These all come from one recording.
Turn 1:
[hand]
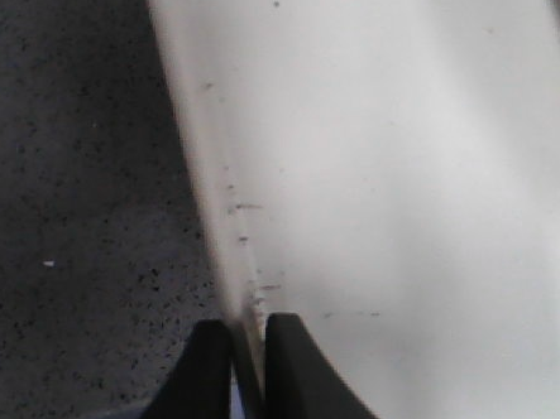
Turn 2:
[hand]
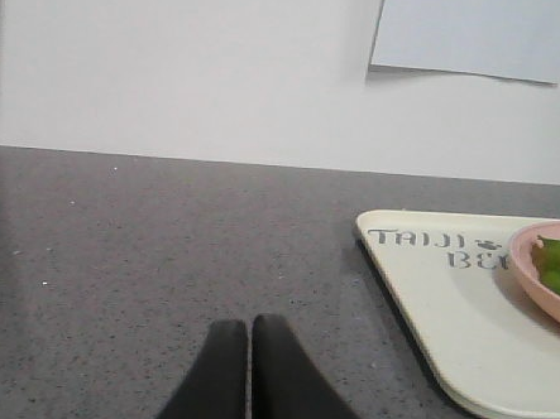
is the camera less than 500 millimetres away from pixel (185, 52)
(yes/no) No
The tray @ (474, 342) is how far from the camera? Approx. 375 millimetres
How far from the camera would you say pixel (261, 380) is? Approx. 96 millimetres
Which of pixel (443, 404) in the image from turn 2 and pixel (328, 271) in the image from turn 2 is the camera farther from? Pixel (328, 271) in the image from turn 2
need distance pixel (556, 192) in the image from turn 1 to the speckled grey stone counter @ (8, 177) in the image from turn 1 Approx. 201 millimetres
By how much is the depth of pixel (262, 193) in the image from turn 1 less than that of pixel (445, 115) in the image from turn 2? 566 millimetres
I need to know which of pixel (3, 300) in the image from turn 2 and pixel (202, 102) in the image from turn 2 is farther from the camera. Pixel (202, 102) in the image from turn 2
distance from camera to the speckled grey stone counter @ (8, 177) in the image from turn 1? Approx. 249 millimetres
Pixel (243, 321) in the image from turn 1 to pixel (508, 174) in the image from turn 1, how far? Approx. 67 millimetres
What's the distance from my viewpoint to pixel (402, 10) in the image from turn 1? Approx. 136 millimetres
